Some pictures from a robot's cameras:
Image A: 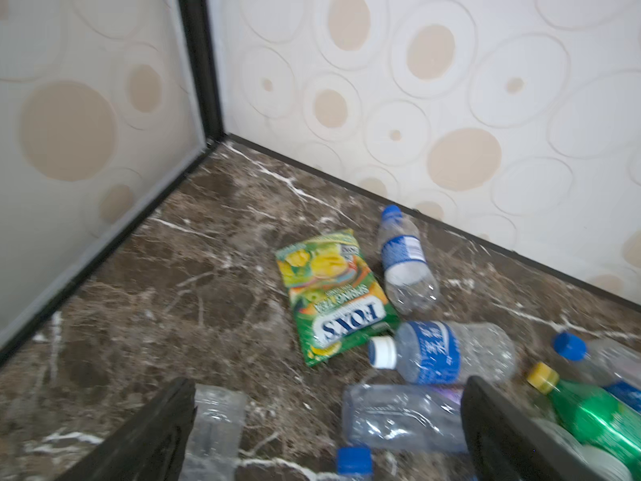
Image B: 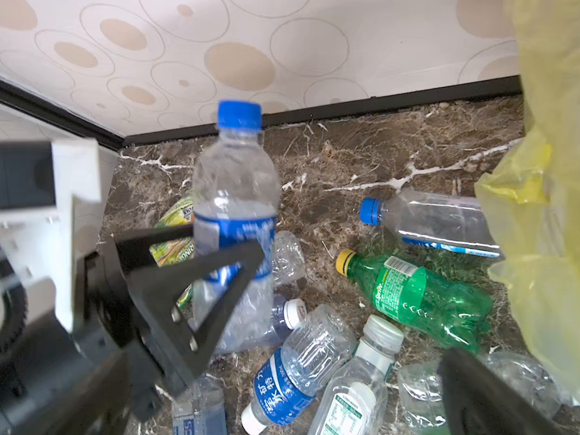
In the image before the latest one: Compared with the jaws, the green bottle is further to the right in the image.
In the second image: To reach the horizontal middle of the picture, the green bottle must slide left.
